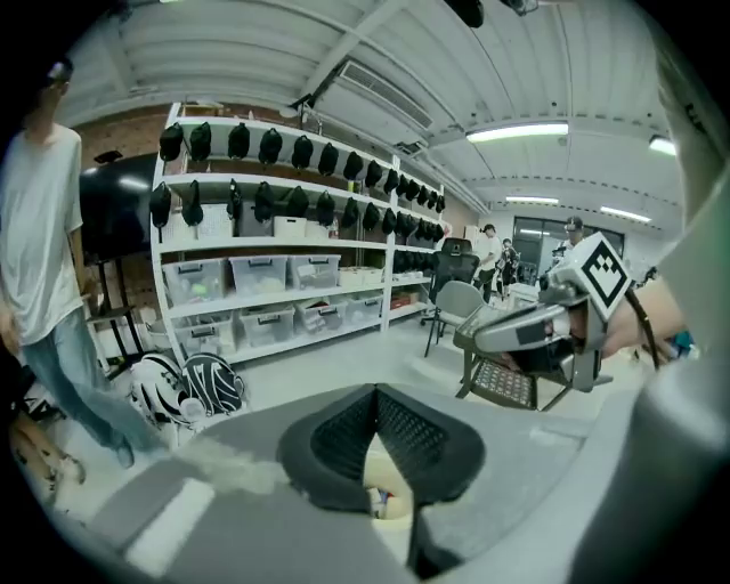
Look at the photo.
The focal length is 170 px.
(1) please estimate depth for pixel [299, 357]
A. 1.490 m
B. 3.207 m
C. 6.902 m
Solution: A.
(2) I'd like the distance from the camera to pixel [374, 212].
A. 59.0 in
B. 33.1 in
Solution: A.
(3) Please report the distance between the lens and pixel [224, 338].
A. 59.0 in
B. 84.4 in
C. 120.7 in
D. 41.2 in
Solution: D.
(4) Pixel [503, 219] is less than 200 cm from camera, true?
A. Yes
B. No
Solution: B.
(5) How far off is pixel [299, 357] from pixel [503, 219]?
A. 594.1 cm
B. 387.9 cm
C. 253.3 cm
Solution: A.
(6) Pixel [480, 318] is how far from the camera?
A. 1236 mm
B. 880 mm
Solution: B.
